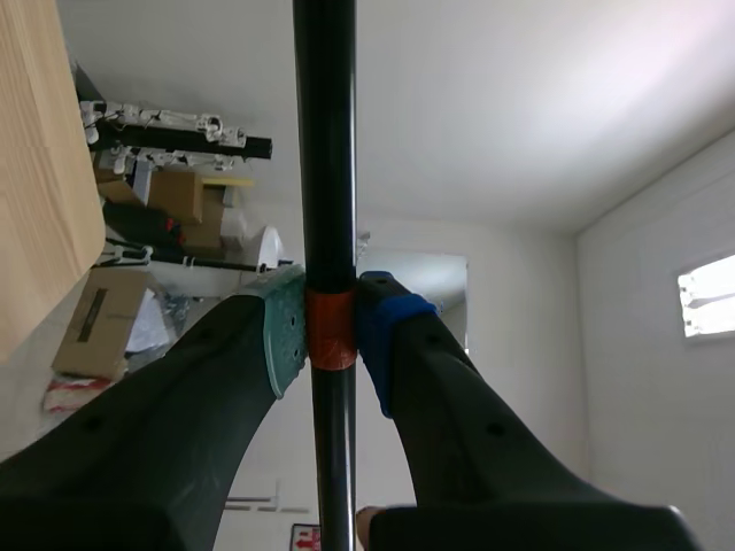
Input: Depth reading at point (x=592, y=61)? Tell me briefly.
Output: Measured from the camera, point (x=592, y=61) is 5.0 ft away.
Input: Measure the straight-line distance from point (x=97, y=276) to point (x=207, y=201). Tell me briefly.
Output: Between point (x=97, y=276) and point (x=207, y=201), the distance is 2.4 ft.
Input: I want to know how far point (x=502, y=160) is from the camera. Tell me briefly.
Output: Along the camera's viewing axis, point (x=502, y=160) is 7.2 ft out.
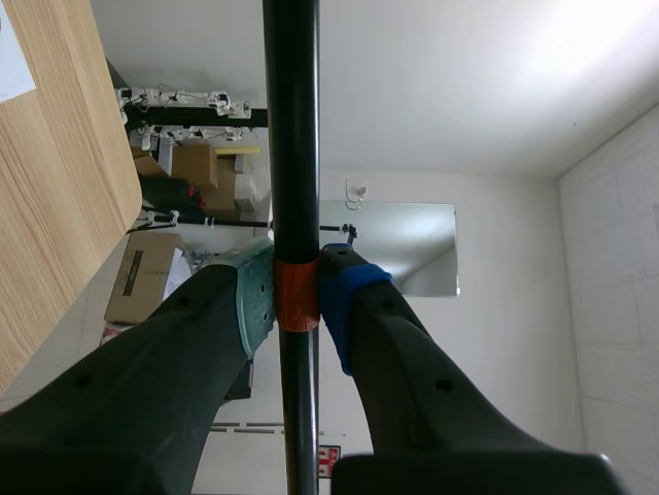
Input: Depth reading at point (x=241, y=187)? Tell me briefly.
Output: Measured from the camera, point (x=241, y=187) is 8.6 ft away.
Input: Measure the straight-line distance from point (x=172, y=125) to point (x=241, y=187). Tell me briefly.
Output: Between point (x=172, y=125) and point (x=241, y=187), the distance is 2.4 ft.
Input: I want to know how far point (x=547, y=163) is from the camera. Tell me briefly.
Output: Along the camera's viewing axis, point (x=547, y=163) is 8.6 ft out.
